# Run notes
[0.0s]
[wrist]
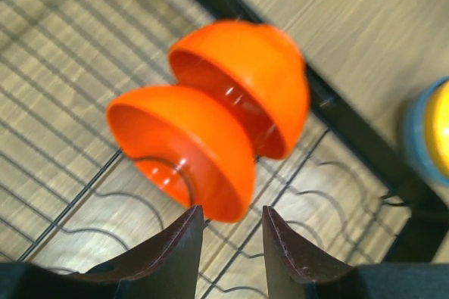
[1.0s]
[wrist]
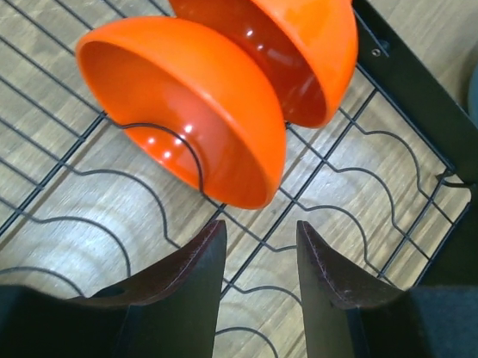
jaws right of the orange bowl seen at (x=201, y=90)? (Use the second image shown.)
Yes.
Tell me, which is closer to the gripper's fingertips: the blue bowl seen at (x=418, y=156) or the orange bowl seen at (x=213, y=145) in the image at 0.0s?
orange bowl
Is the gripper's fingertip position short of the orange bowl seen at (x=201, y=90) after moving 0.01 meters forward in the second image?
Yes.
